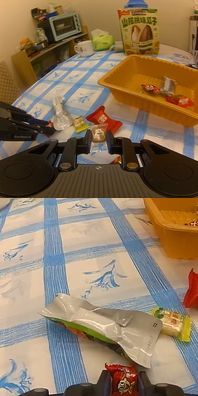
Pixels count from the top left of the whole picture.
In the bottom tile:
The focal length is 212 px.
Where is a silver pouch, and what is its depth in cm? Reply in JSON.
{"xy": [101, 326], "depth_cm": 18.5}
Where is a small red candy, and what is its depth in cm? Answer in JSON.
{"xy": [124, 386], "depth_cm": 14.4}
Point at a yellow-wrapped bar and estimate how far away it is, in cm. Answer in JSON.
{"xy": [173, 323], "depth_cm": 20.2}
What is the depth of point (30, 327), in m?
0.208
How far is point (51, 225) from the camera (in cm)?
33.0
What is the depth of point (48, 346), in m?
0.195
